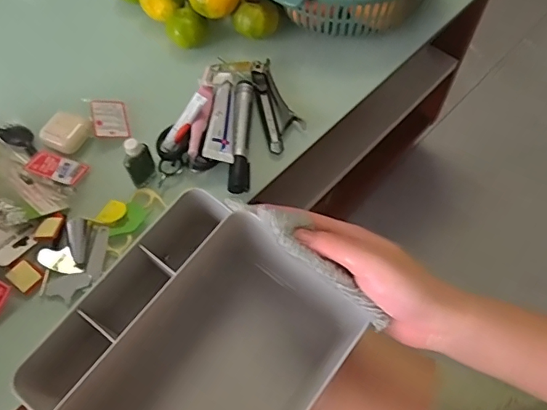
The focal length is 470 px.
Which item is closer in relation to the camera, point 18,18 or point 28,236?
point 28,236

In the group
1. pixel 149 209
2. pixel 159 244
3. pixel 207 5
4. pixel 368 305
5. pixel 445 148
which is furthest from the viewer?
pixel 445 148

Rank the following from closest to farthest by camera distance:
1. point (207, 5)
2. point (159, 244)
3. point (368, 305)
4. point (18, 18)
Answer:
point (368, 305)
point (159, 244)
point (207, 5)
point (18, 18)

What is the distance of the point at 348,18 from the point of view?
0.51 m

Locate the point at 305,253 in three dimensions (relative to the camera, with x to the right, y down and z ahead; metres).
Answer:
(0.021, 0.031, 0.303)

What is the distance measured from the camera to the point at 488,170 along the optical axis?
3.178 feet

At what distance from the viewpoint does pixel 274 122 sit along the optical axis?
48.8 cm

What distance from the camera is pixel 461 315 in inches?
11.64

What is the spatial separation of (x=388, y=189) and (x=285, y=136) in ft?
1.86

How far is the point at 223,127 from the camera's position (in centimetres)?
46.0

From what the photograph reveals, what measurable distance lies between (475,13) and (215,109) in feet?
1.46

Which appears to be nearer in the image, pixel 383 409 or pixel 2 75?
pixel 383 409

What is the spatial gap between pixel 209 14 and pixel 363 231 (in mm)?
332

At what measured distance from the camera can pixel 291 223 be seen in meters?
0.31

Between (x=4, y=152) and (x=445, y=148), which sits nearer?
(x=4, y=152)

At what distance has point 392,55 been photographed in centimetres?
56.2

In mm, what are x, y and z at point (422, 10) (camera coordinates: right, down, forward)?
(178, -232, 564)

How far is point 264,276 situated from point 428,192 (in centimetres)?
68.6

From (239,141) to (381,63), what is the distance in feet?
0.71

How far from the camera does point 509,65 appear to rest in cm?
114.3

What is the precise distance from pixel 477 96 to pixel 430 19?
0.45 meters

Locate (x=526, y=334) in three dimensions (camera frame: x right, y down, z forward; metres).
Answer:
(0.167, 0.085, 0.313)

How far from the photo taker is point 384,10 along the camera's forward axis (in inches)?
20.04
